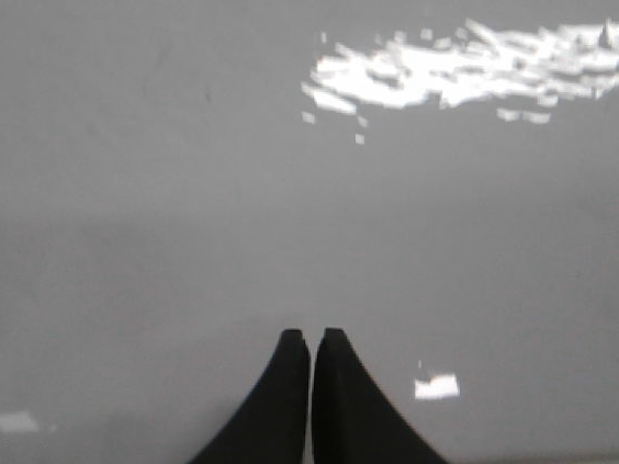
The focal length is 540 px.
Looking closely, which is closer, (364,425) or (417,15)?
(364,425)

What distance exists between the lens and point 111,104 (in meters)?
0.159

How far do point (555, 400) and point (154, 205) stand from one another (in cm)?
12.2

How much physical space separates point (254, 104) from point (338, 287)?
5.9 cm

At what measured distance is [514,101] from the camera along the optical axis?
0.523ft

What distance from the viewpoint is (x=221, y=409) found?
147mm

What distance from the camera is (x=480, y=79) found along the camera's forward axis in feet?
0.530

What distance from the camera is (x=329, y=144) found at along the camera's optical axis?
15.7 cm

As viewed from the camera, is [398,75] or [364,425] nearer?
[364,425]

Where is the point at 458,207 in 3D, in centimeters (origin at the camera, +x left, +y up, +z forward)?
(-4.2, 0.7, 15.3)

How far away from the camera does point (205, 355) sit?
14.9cm

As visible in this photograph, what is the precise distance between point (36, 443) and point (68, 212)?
6.2 centimetres

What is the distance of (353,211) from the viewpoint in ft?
0.503

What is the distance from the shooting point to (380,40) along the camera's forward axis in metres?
0.161

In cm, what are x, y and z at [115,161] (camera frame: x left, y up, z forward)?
(5.6, 2.0, 15.7)

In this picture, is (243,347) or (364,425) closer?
(364,425)

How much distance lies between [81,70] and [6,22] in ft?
0.089

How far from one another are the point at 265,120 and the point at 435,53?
0.181 ft

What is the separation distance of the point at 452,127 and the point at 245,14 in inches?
2.78

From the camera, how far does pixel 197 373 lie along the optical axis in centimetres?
14.8

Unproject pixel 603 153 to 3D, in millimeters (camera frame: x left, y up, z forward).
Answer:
(-84, 23, 156)
